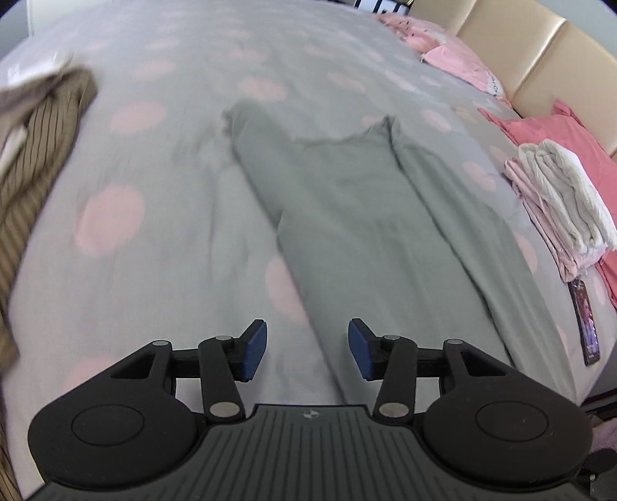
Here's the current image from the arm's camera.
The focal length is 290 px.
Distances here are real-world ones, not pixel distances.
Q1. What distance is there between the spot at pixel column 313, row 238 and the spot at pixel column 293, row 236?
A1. The distance is about 1.7 centimeters.

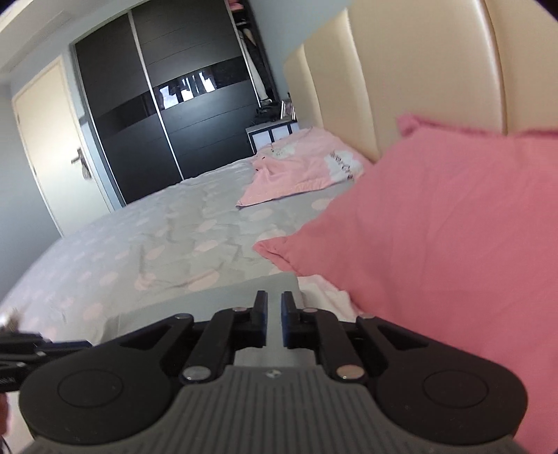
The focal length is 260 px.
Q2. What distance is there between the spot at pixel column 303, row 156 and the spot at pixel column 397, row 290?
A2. The distance is about 70.2 centimeters.

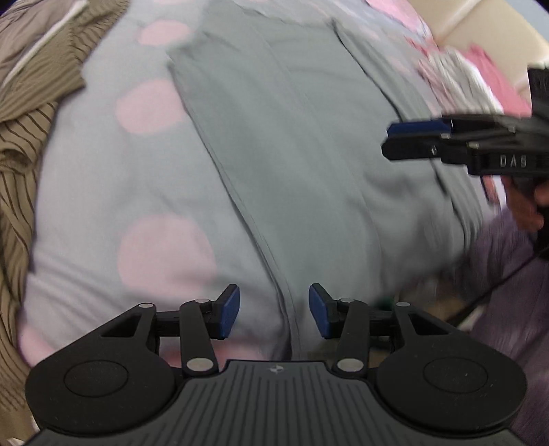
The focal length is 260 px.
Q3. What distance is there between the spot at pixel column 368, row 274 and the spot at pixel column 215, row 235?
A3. The distance is about 14.2 centimeters.

